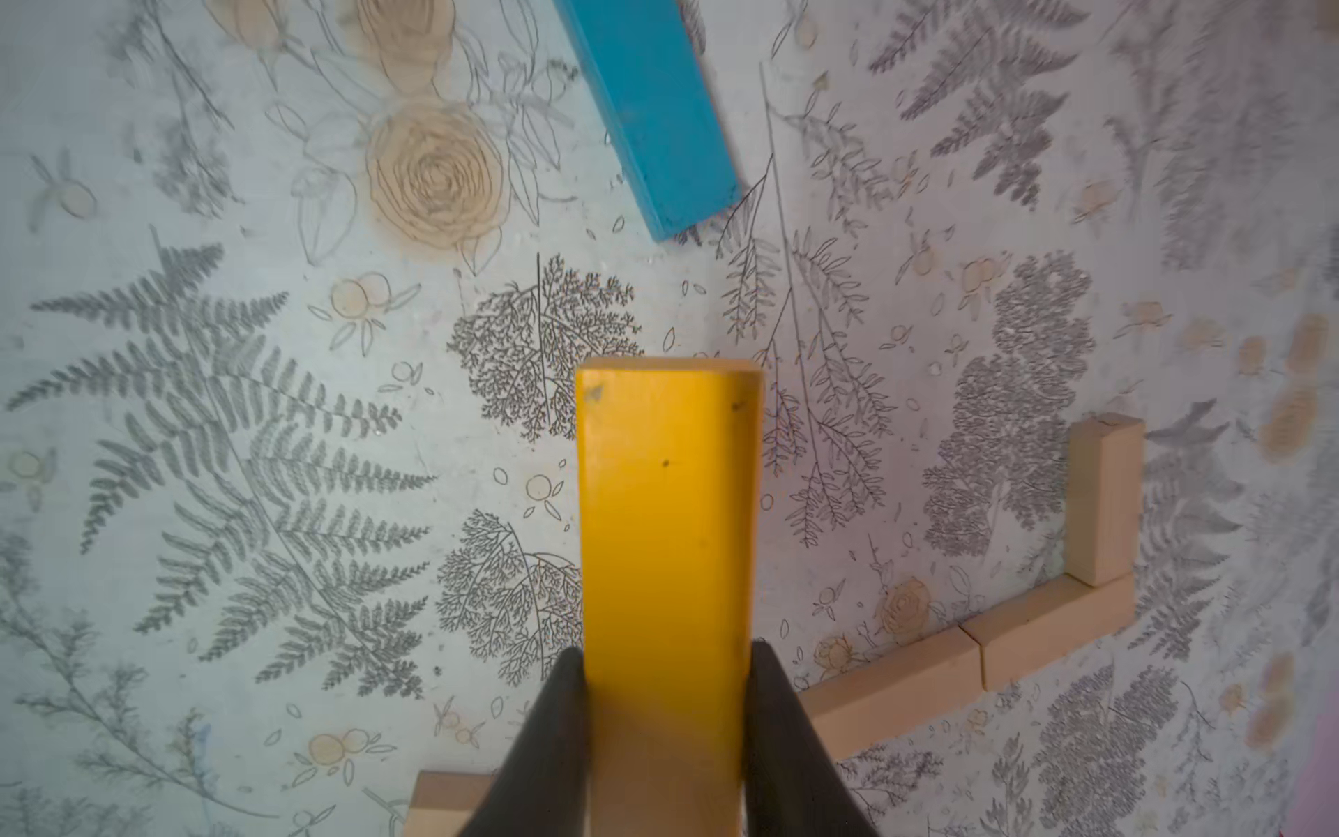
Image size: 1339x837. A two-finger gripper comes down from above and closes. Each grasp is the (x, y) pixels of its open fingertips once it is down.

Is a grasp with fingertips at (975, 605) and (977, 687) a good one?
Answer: Yes

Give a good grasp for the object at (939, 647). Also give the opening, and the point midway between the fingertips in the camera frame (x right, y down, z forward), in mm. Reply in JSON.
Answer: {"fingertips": [[975, 587], [997, 693]], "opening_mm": 68, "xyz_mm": [163, 109, 235]}

